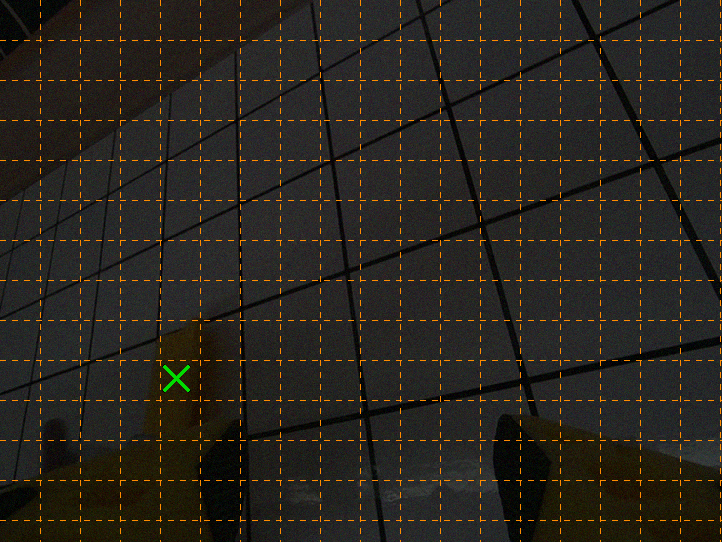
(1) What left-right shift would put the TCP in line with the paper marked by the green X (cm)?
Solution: left 15.1 centimetres
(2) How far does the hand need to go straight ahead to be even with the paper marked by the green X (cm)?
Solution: 21.3 centimetres
